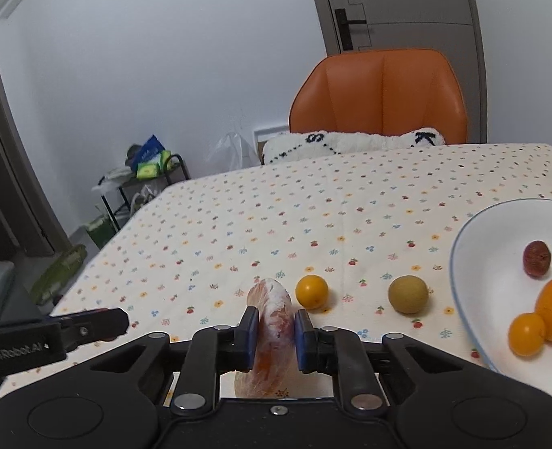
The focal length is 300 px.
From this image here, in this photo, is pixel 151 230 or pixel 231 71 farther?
pixel 231 71

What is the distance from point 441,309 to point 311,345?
0.13m

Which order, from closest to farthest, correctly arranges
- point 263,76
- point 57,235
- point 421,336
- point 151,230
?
point 421,336
point 151,230
point 263,76
point 57,235

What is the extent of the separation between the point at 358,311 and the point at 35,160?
112.07 inches

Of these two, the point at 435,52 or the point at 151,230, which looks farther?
the point at 435,52

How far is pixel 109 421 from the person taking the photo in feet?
0.14

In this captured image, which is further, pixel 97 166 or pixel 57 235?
pixel 57 235

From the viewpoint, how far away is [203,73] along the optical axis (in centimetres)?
155.9

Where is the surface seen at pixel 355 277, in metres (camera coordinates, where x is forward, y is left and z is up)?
(0.228, -0.062, -0.041)

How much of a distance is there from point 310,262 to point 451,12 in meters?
1.69

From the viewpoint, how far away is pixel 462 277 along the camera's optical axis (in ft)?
0.51

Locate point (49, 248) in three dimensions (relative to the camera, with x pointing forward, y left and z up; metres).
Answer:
(2.279, 2.155, -0.191)

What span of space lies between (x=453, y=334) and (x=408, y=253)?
0.291 ft

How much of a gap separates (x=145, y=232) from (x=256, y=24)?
4.794 ft

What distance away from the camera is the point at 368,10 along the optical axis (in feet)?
3.97

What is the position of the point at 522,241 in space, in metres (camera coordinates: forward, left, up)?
(0.183, -0.197, -0.011)

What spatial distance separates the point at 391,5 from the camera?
1.17 metres

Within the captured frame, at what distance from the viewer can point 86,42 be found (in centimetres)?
148.5

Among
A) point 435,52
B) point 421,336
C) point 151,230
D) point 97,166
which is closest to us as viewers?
point 421,336

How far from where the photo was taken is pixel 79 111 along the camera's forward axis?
177.3 cm

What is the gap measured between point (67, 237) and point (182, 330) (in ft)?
9.03

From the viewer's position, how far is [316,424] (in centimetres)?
4.9

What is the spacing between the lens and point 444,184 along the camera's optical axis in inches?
12.48
